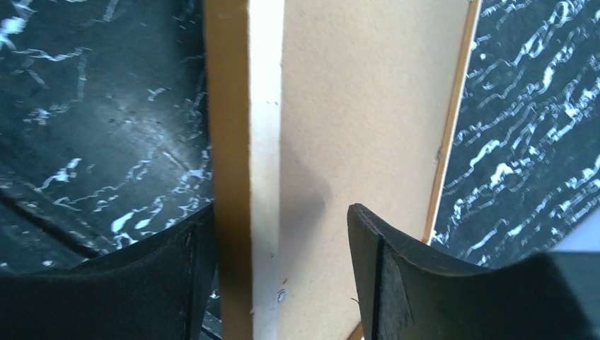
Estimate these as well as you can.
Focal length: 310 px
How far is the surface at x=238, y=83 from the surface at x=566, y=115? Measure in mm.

Approx. 534 mm.

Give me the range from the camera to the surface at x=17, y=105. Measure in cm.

Approx. 23.8 cm.

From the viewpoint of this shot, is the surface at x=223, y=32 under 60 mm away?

No.

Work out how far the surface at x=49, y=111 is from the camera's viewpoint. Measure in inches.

Approx. 9.7 in.

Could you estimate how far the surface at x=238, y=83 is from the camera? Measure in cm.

Approx. 9.5 cm.

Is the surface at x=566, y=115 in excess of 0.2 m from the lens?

Yes.

